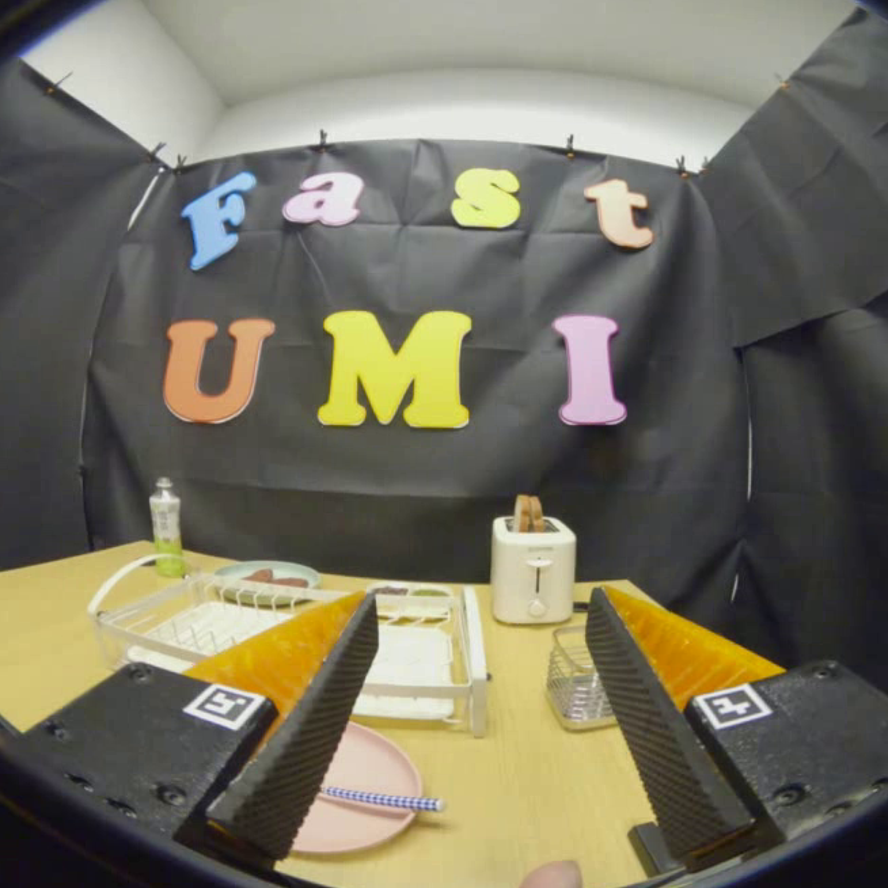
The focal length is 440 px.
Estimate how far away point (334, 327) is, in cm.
98.2
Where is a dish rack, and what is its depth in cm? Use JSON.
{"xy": [188, 621], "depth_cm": 45.1}
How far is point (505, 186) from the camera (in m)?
1.08
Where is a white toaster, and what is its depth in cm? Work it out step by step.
Location: (532, 573)
Edges: (490, 569), (575, 569)
Size in pixels = 575 - 490 = 85 px
True size ~ 12.6 cm
Depth = focal length * true size / size in pixels = 440 * 12.6 / 85 = 65.2 cm
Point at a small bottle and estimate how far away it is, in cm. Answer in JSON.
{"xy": [164, 505], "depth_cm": 62.9}
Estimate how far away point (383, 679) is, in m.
0.40
